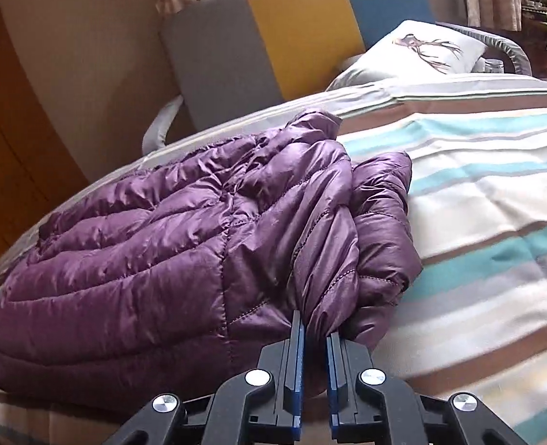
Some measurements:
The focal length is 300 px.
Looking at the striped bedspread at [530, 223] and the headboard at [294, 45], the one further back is the headboard.
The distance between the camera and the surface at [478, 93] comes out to 35.4 cm.
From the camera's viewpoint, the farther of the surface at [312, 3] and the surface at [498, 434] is the surface at [312, 3].
